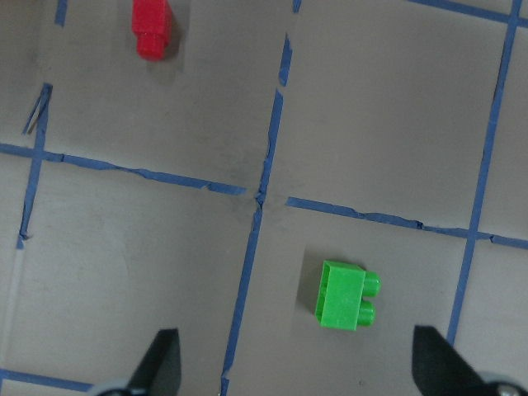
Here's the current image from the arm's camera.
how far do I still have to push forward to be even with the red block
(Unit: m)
0.227 m.
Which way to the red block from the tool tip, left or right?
Left.
